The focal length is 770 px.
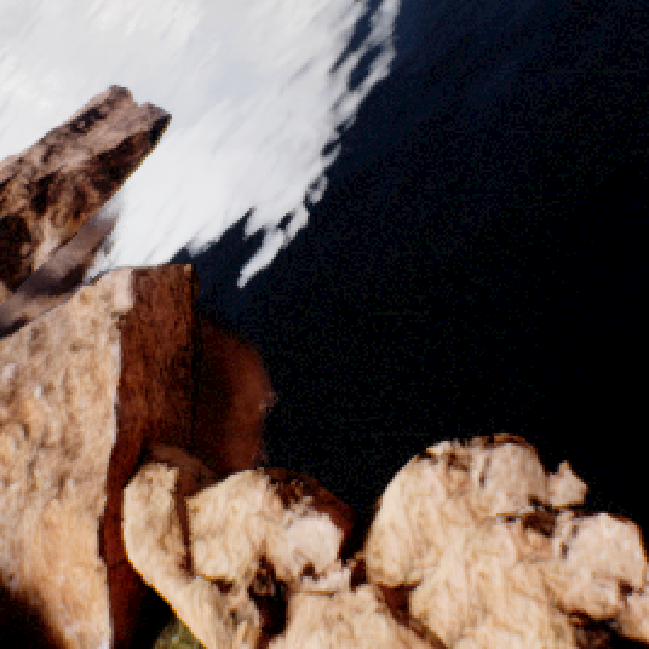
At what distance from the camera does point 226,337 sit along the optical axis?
2012 inches

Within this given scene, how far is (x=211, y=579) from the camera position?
114 ft

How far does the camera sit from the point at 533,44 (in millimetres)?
47785

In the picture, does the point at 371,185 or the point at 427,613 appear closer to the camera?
the point at 427,613

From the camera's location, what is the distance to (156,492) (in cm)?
3940

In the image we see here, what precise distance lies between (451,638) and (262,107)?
49.3m

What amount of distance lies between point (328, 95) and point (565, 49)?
20.8 meters

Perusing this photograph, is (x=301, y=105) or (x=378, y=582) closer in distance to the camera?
(x=378, y=582)

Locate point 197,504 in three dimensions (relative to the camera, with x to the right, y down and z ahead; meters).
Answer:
(-6.19, 8.13, 38.54)

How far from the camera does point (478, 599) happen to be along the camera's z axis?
28.5 metres

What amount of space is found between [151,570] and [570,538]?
60.3 ft

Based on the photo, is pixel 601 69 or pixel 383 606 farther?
pixel 601 69

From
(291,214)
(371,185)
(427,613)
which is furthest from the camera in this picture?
(291,214)

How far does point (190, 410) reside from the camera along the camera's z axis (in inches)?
1894

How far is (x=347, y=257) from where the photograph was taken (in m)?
47.8

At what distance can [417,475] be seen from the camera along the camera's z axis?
111 feet

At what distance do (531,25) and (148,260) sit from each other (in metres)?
34.9

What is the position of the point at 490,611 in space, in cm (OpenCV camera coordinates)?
(527, 900, 2813)

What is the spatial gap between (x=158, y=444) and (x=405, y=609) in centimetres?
1810

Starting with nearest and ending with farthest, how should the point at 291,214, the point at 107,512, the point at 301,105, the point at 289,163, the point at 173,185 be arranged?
1. the point at 107,512
2. the point at 291,214
3. the point at 289,163
4. the point at 301,105
5. the point at 173,185

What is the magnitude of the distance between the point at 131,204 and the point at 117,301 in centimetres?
2808

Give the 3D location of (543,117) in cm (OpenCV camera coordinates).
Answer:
(1236, -1200, 4364)

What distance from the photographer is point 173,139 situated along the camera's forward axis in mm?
75399
